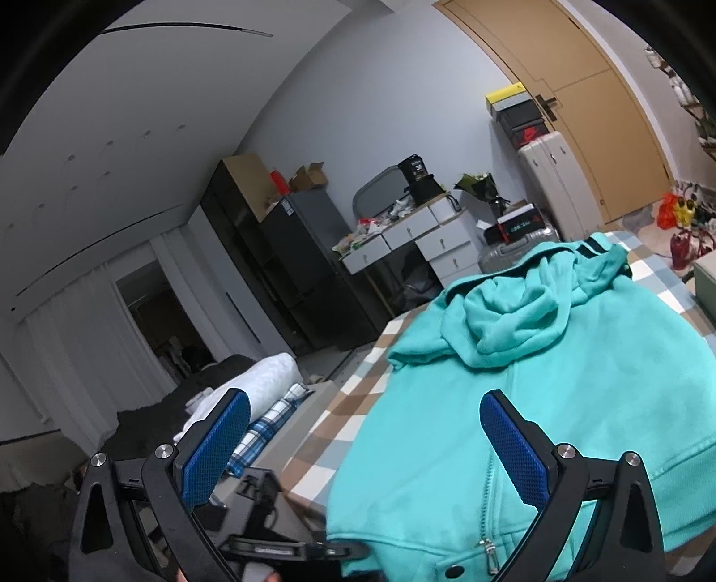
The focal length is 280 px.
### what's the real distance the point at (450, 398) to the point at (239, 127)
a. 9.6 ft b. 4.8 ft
a

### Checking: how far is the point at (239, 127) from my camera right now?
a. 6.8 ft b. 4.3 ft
a

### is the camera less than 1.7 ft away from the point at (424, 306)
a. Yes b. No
b

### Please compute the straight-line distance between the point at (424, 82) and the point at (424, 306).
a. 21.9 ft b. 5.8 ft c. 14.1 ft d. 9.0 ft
b

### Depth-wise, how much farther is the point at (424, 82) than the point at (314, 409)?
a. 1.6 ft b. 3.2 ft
b

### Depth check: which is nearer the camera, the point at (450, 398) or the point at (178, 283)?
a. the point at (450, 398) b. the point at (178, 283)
a

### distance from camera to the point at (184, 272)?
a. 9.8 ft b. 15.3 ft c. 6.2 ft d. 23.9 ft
a

